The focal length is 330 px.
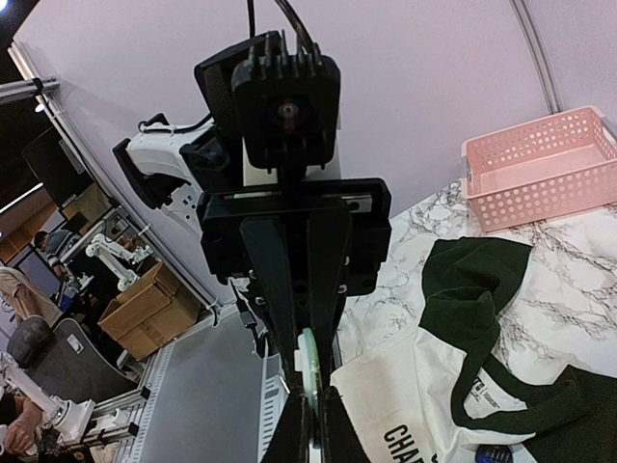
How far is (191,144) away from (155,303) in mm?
656

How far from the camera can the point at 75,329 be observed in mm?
1297

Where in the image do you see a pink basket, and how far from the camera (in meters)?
(535, 170), 0.529 meters

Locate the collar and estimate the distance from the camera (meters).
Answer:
[463, 289], 0.379 meters

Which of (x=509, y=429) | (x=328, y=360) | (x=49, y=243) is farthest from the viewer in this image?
(x=49, y=243)

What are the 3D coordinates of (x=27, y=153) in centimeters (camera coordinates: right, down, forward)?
(-74.5, -20.1, 62.8)

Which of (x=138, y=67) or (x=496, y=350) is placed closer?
(x=496, y=350)

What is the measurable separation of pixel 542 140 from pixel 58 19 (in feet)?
3.51

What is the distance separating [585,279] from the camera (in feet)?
1.05

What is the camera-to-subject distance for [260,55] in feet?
0.32

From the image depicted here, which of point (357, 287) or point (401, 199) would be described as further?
point (401, 199)

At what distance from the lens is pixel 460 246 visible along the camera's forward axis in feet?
1.62

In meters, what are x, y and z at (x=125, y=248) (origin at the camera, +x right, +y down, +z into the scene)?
(-0.751, 0.074, 1.200)

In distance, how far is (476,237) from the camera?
50.6 centimetres

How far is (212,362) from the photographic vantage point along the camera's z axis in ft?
2.22

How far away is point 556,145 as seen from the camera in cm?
51.2

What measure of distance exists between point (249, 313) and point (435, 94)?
1.872 feet

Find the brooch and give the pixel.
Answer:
(308, 371)

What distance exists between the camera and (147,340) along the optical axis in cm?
84.7

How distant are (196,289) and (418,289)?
1.872ft
